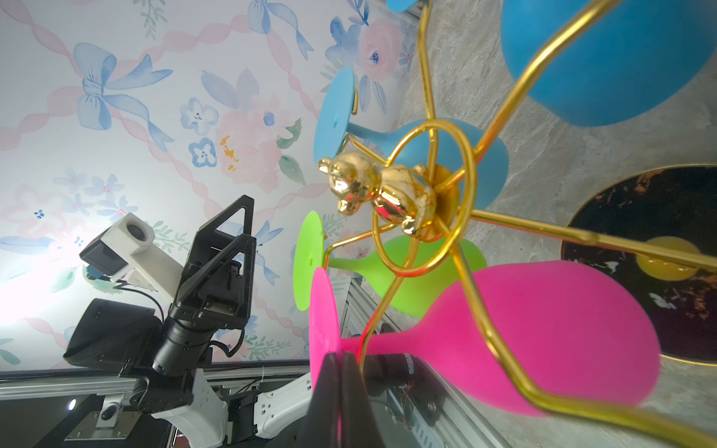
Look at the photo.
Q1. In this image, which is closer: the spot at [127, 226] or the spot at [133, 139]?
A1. the spot at [127, 226]

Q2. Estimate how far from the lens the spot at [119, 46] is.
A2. 47.8 centimetres

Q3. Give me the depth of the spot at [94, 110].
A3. 48.0 centimetres

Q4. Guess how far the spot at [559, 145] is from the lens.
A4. 32.2 centimetres

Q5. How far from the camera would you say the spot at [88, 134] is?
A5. 48.3 centimetres

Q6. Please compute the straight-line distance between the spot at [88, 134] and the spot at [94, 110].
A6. 4.6 centimetres

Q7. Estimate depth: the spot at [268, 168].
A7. 62.0 centimetres

